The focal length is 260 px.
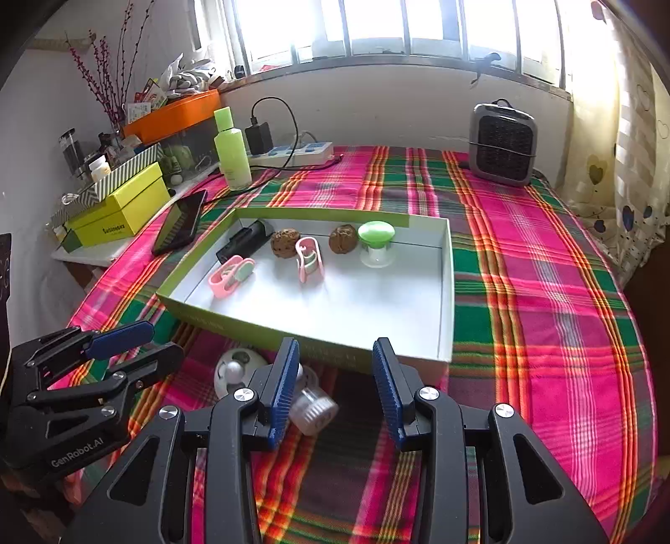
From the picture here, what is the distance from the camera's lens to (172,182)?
54.3cm

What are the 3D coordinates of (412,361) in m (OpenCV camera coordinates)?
(0.045, 0.045, 0.135)

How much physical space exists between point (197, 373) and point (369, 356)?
140mm

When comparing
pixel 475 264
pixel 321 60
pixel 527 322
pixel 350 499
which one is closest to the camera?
pixel 350 499

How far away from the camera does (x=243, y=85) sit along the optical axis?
527mm

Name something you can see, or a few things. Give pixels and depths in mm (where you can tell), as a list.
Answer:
- grey heater [502, 144]: 298 mm
- yellow box [121, 211]: 347 mm
- orange bin [176, 112]: 420 mm
- white round case [236, 370]: 152 mm
- clear ribbed cap [313, 408]

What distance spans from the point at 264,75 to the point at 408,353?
2.353 feet

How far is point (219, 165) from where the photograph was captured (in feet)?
1.893

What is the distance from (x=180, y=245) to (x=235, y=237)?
0.399ft

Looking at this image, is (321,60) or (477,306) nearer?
(477,306)

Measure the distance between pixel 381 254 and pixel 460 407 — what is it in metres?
0.175

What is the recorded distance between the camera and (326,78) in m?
0.485

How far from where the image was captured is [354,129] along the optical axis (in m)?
0.566

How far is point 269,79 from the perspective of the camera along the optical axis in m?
0.509

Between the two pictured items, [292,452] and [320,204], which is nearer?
[292,452]

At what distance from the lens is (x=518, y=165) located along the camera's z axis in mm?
304

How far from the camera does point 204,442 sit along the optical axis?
2.46 inches

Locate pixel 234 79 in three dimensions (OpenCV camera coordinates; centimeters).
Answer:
(-27.8, -56.7, 52.0)
